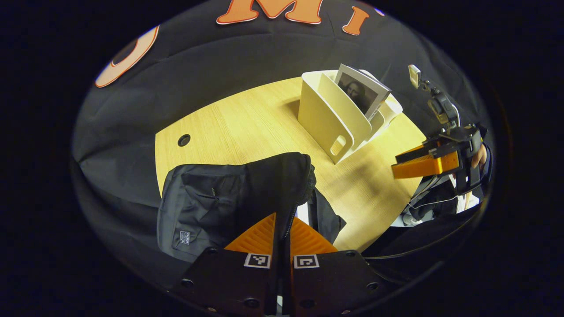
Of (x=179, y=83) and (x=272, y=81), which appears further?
(x=272, y=81)

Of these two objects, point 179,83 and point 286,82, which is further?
point 286,82

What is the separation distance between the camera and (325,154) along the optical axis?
395 mm

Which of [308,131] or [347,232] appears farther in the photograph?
[308,131]

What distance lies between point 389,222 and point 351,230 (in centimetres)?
15.0

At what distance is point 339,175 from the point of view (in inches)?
14.61

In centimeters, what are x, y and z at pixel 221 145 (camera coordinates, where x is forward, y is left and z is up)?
(38.3, 17.3, 4.9)

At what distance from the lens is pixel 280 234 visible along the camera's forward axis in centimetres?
9.8

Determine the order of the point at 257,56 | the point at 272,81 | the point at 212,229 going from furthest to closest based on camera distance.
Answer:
the point at 272,81, the point at 257,56, the point at 212,229

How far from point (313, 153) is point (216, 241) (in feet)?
1.161

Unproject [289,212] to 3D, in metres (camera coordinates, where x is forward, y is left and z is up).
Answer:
(0.122, -0.007, -0.054)

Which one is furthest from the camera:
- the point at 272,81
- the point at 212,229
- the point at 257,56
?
the point at 272,81

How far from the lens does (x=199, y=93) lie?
380 millimetres

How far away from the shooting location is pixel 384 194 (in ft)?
1.121

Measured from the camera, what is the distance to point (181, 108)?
1.270 feet

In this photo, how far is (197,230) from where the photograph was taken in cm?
22.1

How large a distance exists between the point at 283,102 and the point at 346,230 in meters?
0.502

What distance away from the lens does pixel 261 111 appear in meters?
0.446

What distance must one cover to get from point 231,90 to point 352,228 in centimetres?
65.0

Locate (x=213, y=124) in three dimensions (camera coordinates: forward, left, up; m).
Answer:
(0.413, 0.221, 0.134)

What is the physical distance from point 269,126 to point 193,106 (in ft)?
1.012

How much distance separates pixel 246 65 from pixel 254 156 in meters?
0.365

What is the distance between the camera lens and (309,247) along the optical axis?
8.0 cm
